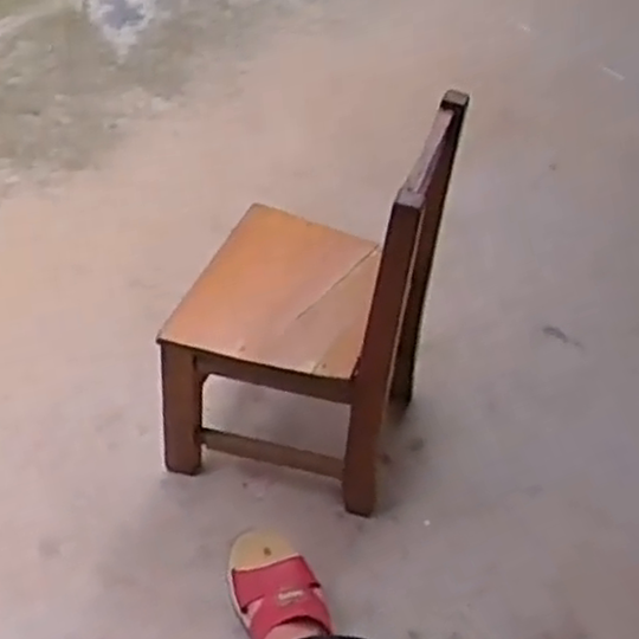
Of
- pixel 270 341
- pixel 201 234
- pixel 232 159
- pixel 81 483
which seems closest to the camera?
pixel 270 341

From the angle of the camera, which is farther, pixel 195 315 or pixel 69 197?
pixel 69 197

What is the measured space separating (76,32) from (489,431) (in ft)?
5.050

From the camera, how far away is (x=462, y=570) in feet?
3.438

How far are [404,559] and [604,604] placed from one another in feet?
0.811

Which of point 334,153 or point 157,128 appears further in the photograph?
point 157,128

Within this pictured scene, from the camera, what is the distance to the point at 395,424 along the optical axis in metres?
1.218

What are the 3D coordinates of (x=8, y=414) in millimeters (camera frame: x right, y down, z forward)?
(-418, 128, 1140)

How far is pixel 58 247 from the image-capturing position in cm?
146.0

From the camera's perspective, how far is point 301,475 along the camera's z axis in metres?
1.113

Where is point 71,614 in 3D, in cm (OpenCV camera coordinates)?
(-28.4, 33.9, 98.1)

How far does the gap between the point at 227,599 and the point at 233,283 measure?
1.193ft

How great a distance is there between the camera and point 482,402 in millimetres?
1248

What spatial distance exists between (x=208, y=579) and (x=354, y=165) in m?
0.906

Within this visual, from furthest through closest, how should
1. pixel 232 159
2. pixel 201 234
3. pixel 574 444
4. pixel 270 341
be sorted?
1. pixel 232 159
2. pixel 201 234
3. pixel 574 444
4. pixel 270 341

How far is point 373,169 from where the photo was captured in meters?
1.590

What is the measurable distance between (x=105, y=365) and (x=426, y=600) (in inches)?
22.74

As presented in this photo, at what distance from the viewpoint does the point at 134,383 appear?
50.72 inches

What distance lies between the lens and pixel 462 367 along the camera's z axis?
4.125 feet

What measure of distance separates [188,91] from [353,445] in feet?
3.970

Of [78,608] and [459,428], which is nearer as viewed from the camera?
[78,608]

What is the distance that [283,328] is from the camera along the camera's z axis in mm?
986

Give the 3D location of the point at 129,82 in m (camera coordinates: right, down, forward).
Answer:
(-0.457, -0.571, 1.979)
